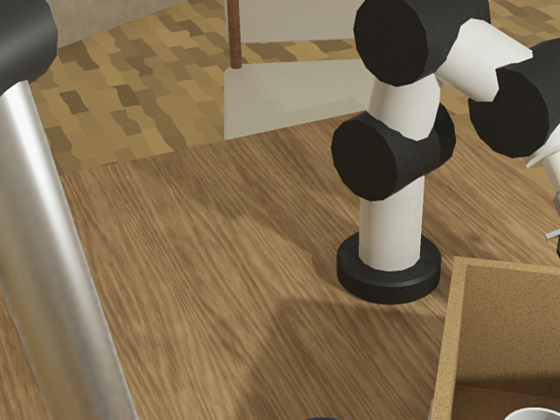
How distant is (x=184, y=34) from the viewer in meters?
3.754

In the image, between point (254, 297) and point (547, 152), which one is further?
point (254, 297)

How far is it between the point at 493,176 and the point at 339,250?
0.353m

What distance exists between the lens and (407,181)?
3.736 ft

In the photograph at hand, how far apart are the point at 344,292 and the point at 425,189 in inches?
11.48

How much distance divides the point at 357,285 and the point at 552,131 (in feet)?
1.078

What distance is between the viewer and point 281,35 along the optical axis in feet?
7.533

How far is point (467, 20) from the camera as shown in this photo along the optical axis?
3.419 feet

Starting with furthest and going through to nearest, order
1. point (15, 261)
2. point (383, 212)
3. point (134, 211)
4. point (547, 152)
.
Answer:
1. point (134, 211)
2. point (383, 212)
3. point (547, 152)
4. point (15, 261)

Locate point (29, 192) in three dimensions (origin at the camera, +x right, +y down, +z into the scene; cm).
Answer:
(-13.3, -0.9, 50.9)

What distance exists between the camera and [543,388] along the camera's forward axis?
3.501 ft

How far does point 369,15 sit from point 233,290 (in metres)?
0.416

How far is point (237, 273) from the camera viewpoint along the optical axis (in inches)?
50.90

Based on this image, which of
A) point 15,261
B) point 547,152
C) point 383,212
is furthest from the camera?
point 383,212

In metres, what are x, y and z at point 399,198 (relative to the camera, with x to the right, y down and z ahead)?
(0.146, -0.014, 1.172)

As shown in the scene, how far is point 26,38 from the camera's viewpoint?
0.487 meters

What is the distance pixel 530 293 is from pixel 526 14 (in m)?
3.055

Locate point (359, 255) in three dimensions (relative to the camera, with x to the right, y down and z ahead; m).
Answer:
(0.104, 0.060, 1.257)

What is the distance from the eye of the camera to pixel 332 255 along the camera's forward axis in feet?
4.343

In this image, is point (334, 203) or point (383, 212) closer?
point (383, 212)

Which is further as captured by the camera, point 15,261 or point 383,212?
point 383,212

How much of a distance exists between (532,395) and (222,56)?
2.650m

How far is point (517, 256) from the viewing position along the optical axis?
1309 millimetres
